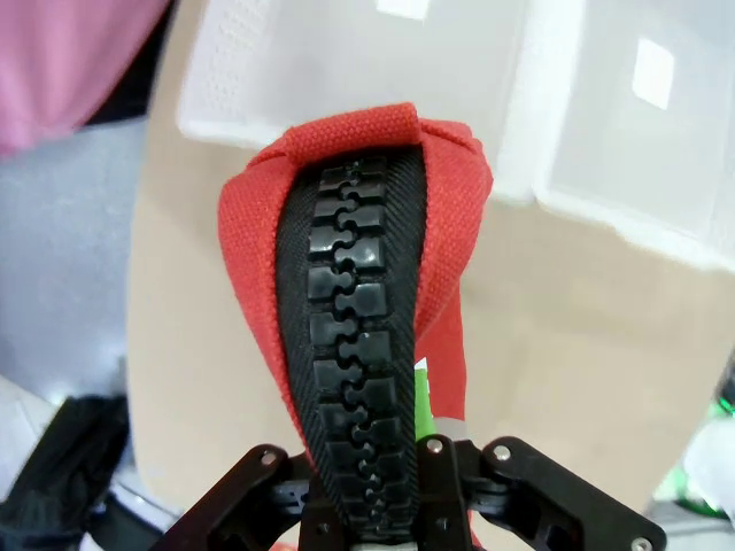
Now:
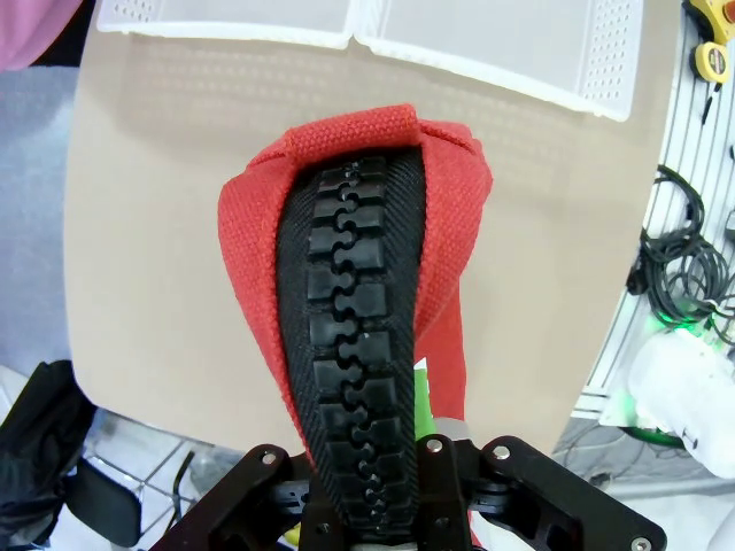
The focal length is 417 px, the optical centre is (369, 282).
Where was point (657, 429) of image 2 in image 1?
[704, 502]
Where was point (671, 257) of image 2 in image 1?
out of view
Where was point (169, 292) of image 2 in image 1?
[262, 415]
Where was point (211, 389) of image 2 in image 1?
hidden
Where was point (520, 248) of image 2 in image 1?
[631, 377]
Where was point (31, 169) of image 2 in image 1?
[59, 196]
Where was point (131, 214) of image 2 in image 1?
[217, 332]
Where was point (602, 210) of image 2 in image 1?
[704, 335]
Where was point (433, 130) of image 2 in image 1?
on the gripper
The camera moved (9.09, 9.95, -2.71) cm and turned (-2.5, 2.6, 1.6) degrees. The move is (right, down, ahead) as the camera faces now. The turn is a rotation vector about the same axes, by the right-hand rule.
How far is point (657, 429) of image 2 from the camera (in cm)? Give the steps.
In image 1: (704, 502)
Lens distortion: too large to triangulate
Depth by eye ≈ 54.4 cm
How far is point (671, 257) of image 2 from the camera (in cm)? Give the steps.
In image 1: out of view, so can't triangulate
Depth by eye ≈ 47.4 cm
